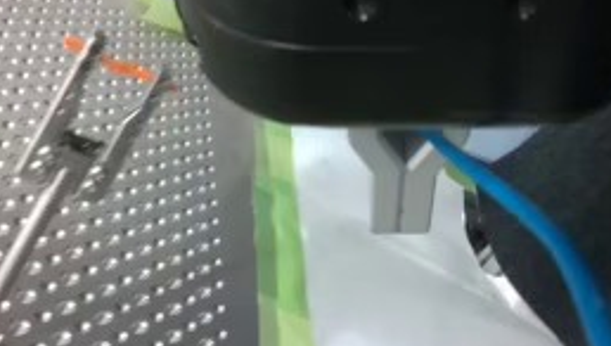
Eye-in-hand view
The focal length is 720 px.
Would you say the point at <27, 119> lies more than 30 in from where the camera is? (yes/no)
no
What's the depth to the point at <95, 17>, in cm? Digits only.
62.3
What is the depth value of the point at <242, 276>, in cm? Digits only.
47.4
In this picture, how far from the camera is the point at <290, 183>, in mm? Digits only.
601
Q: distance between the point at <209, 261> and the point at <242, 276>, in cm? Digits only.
2.4
